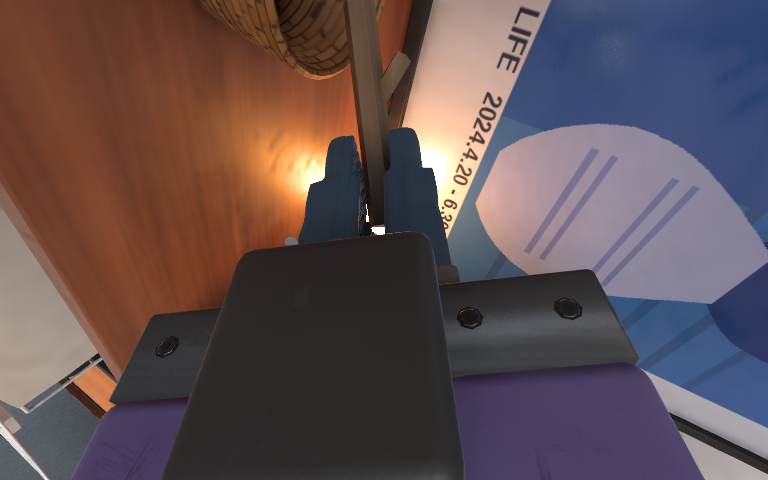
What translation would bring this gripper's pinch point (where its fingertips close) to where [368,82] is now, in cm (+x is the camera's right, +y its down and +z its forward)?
(-0.4, -3.3, -0.1)

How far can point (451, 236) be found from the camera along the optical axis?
0.51m

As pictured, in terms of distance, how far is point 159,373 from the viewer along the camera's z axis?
0.07 meters

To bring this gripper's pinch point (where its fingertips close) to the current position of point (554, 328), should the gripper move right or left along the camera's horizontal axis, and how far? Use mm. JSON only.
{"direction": "right", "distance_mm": 33}

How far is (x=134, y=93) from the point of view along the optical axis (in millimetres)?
172

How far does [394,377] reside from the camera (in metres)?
0.04

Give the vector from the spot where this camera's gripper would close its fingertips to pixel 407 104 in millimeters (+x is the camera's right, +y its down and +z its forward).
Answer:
(30, -123, 268)

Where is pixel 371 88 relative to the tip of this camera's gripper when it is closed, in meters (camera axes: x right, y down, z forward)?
(-0.002, -0.030, -0.001)

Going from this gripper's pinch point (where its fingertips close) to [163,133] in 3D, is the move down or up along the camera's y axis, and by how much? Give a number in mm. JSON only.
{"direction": "up", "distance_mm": 23}

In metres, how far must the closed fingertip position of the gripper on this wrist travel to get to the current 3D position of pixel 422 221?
0.06

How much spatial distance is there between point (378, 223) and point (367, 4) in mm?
94

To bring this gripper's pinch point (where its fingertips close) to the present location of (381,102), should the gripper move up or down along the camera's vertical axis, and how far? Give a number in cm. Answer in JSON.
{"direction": "up", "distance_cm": 2.5}

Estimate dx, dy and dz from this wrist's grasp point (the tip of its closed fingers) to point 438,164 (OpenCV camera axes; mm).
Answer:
(70, -59, 296)

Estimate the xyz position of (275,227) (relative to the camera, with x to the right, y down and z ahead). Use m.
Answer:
(-0.100, -0.011, 0.338)

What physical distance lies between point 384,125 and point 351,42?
0.127 ft

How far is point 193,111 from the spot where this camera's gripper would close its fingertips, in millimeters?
121

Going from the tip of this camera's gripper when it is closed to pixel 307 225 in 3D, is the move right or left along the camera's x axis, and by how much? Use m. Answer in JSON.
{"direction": "left", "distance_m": 0.020}

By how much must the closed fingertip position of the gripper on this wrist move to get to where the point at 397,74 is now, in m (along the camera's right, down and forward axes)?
(0.009, -0.038, 0.003)

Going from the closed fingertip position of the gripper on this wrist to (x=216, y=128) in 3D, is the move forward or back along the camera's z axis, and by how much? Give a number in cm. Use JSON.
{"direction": "forward", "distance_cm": 6.9}
